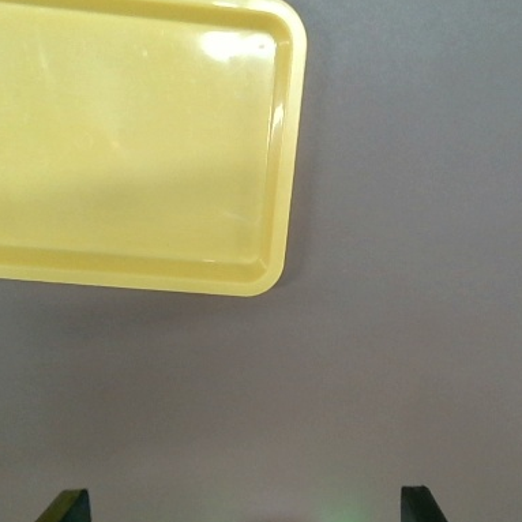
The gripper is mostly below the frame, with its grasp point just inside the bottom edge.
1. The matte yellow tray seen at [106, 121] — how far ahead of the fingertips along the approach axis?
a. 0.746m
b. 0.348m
b
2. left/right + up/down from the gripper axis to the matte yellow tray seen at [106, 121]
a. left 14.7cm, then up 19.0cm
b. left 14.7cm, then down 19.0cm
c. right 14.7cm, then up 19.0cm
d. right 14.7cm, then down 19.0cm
a
